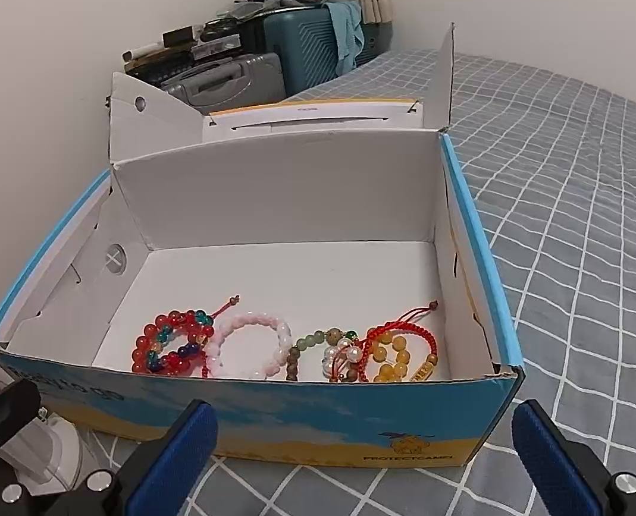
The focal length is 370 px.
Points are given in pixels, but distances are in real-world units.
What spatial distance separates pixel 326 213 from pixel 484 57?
3.361 ft

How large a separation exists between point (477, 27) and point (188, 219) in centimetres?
114.1

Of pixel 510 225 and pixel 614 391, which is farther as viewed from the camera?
pixel 510 225

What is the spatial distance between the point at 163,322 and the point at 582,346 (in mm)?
360

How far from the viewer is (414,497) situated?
0.177 metres

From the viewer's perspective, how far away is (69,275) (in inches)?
11.08

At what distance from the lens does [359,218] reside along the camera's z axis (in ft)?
1.157

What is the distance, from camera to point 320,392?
13.3 cm

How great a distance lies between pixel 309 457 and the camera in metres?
0.192

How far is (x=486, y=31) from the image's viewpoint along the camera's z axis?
951 millimetres

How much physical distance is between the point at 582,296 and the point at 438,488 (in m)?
0.226

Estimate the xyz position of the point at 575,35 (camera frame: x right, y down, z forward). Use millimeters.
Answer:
(735, -724, 762)

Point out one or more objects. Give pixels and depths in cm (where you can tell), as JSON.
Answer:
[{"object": "open cardboard box", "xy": [300, 410], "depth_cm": 14.7}, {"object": "red bead bracelet", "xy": [172, 343]}, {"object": "bed", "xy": [627, 273], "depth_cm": 29.0}, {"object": "pale pink bead bracelet", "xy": [251, 346]}]

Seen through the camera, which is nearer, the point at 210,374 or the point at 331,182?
the point at 210,374

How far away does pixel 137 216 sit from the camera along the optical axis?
381 mm

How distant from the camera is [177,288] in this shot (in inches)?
14.07

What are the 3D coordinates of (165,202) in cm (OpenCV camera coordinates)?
(-16.4, -6.2, 36.7)

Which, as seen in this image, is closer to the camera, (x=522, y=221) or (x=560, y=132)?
(x=522, y=221)
